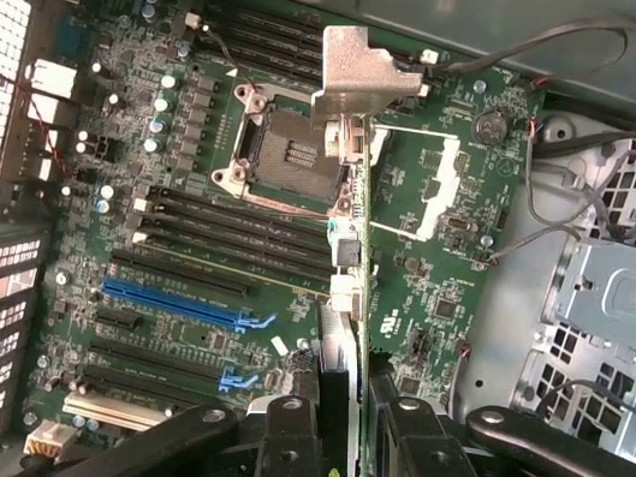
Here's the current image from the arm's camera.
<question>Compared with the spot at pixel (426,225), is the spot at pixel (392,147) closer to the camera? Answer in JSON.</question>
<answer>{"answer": false}</answer>
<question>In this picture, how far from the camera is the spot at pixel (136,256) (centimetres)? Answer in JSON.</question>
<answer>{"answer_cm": 30.6}</answer>
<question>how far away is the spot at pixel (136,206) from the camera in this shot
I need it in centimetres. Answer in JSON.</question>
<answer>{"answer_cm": 28.8}</answer>
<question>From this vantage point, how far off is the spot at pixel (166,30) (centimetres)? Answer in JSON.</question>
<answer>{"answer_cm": 29.4}</answer>
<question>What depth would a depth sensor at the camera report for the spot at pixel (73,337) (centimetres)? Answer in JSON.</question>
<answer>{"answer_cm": 31.4}</answer>
